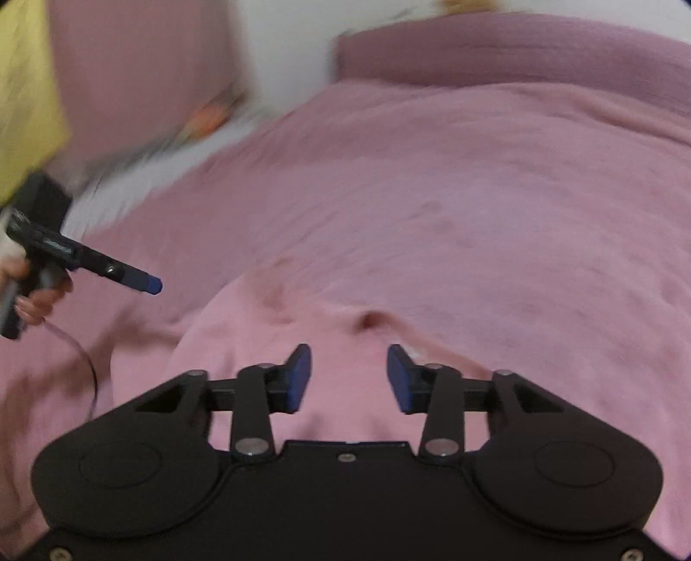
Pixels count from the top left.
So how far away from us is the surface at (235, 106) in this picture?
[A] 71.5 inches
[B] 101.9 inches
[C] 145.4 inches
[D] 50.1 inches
D

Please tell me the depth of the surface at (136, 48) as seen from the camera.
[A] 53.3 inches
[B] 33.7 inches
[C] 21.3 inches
B

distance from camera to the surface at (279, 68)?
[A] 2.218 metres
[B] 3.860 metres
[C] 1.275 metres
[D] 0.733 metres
C

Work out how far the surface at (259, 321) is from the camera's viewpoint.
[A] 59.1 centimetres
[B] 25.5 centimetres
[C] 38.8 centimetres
C

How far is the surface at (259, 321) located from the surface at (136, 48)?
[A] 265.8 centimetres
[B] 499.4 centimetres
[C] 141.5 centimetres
C

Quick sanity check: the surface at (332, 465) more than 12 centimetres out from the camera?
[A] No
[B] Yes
A

